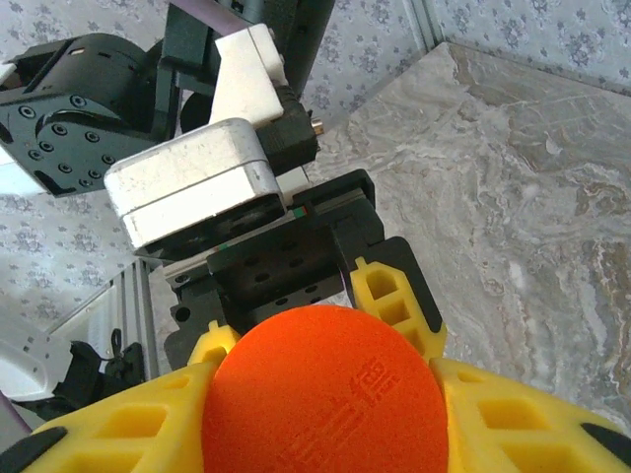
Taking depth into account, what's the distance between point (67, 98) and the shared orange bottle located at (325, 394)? That's roughly 16.6 centimeters.
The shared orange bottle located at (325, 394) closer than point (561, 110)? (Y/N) Y
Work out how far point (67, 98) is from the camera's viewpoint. Estimated at 16.3 centimeters.
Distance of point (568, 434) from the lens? 6.1 centimeters or so.
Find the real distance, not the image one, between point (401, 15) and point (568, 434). About 79.9 centimeters, straight-line.
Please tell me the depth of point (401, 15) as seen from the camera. Maybe 71.3 centimeters.
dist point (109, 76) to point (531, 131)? My estimate is 49.5 centimeters.
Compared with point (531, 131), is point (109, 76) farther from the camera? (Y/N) N
